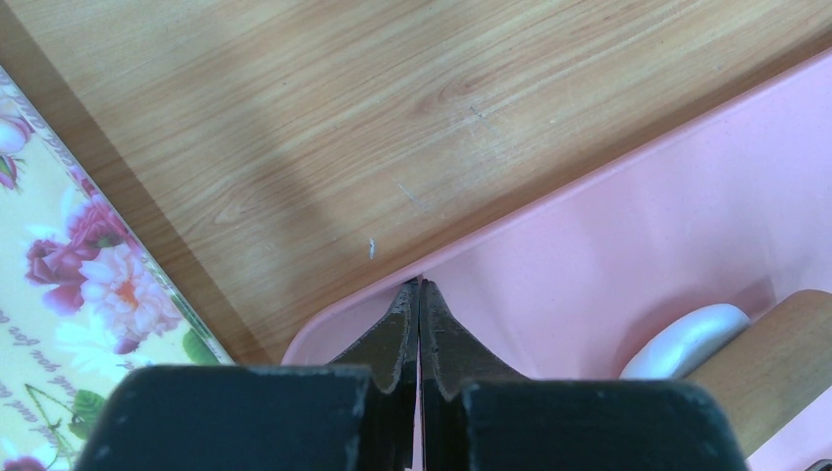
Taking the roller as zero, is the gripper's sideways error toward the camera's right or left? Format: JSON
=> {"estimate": "left"}
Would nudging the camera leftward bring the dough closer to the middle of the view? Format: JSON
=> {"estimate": "no"}
